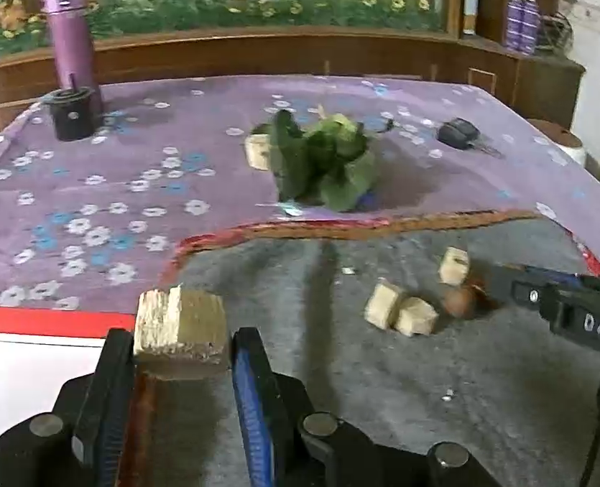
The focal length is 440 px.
Prompt: How much distance separates the camera from the spot at column 162, row 326 (cm)?
Response: 10.6

Prompt: distance camera the spot at column 246, row 44
Answer in cm.
Response: 128.8

Prompt: Determine the distance from the spot at column 24, row 196 to the spot at column 246, row 44. Answer in cm.
Response: 106.4

Prompt: Is the spot at column 246, row 257 out past 60 cm from the camera?
Response: No.

Prompt: distance from camera to the spot at column 228, row 241 (cm)?
Response: 34.7

